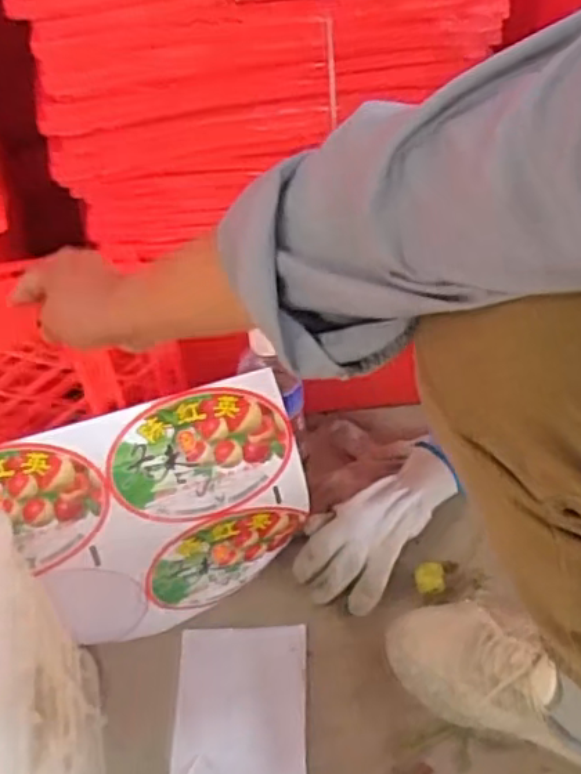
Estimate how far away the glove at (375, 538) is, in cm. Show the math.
Edge pixels: (434, 442), (317, 604)
Real size ≈ 20.5 cm
Size in pixels = √((434 − 317)² + (604 − 442)²) = 200 px
Focal length ≈ 780 px
Depth = focal length × real size / size in pixels = 780 × 20.5 / 200 = 80.0 cm
